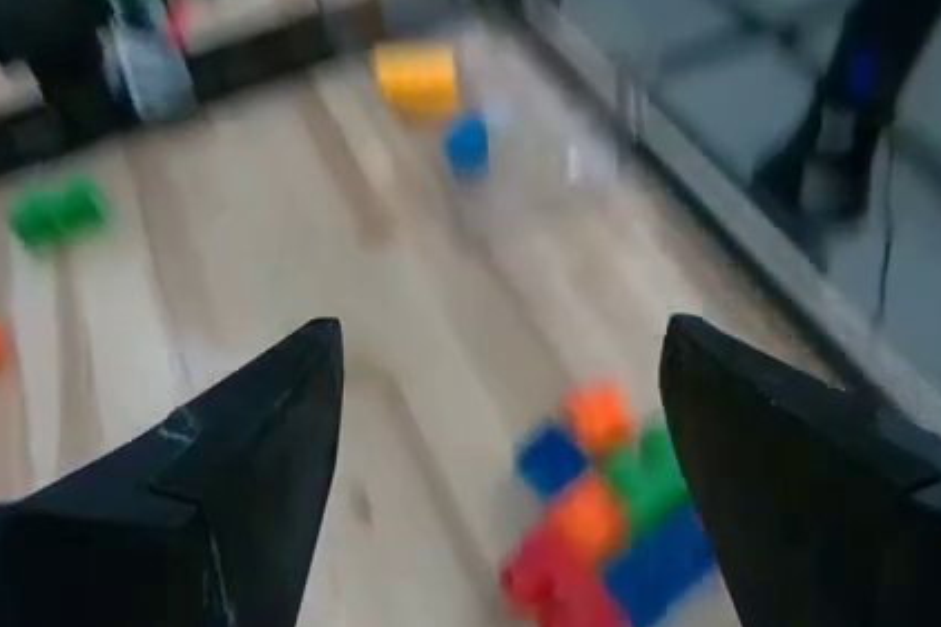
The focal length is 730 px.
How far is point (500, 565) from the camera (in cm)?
38.1
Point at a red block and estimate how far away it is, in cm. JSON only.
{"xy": [554, 590], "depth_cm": 35.0}
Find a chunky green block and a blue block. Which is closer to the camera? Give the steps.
Chunky green block: at (54, 215), depth ≈ 52.5 cm
Blue block: at (647, 579), depth ≈ 35.3 cm
Compare the depths: 35.3 < 52.5
Closer to the camera: blue block
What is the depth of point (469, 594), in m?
0.37
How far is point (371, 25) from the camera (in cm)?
66.5
